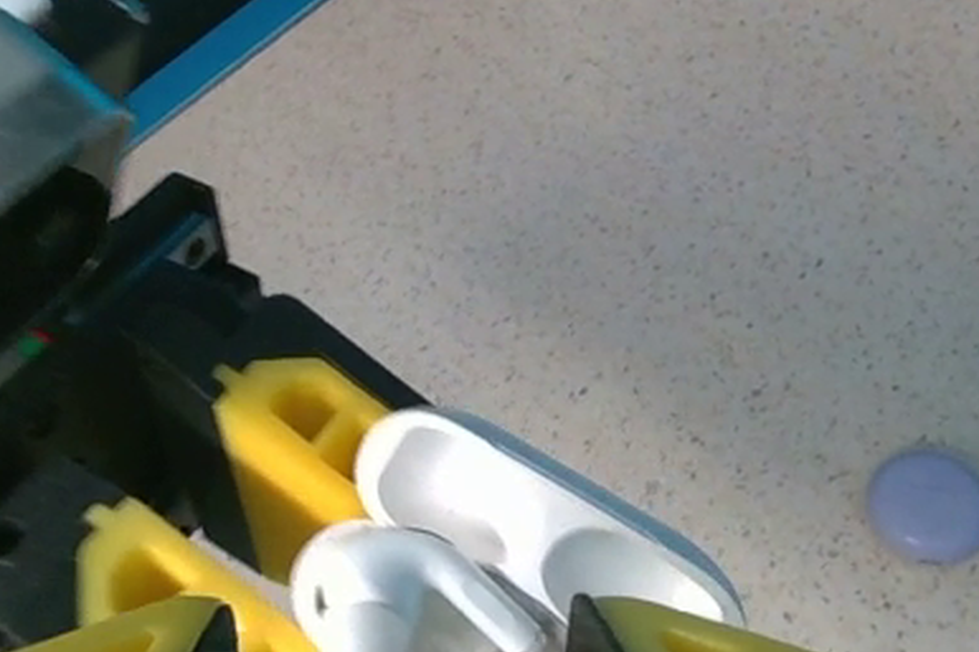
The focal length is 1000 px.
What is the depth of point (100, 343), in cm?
16.7
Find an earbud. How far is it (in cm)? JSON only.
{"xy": [363, 577], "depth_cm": 13.8}
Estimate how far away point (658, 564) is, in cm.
13.5
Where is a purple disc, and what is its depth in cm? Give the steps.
Pixel: (932, 508)
Opposite edges: (932, 450), (932, 561)
Span in the image = 561 - 450 = 111 px
Actual span: about 4.9 cm
Depth = focal length * actual span / span in the image = 1000 * 4.9 / 111 = 44.1 cm
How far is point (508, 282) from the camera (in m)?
0.574
